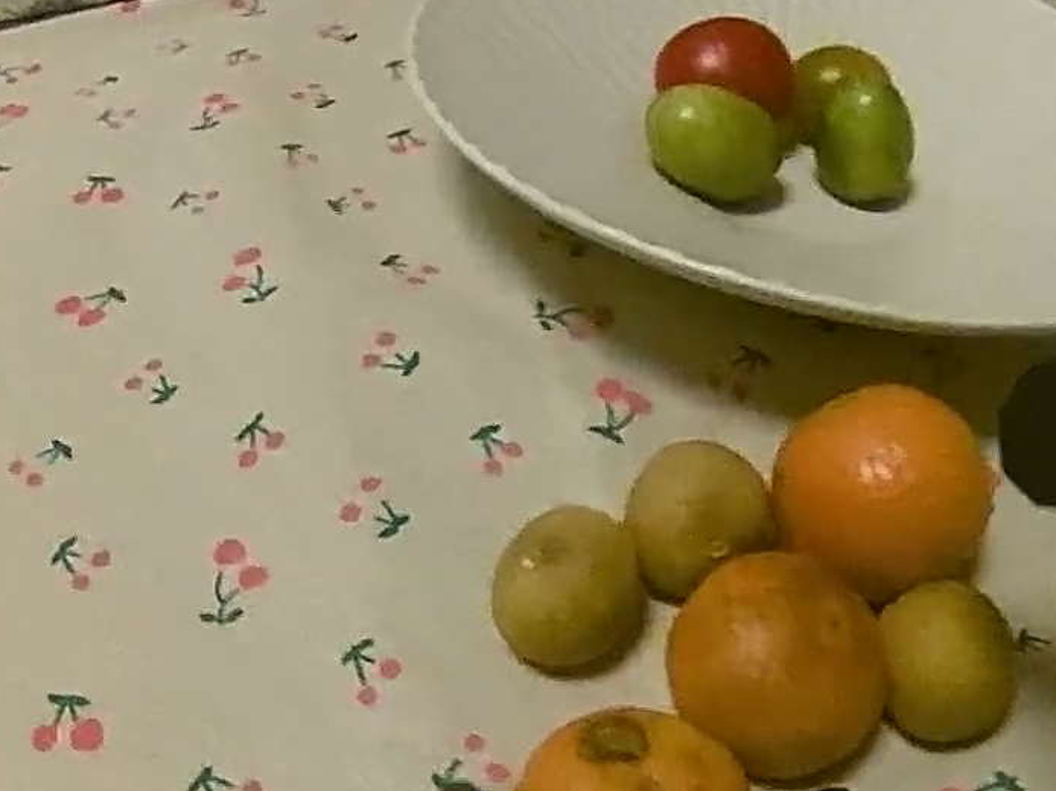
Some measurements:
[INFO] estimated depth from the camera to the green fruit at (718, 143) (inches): 10.3
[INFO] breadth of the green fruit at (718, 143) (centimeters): 3.6
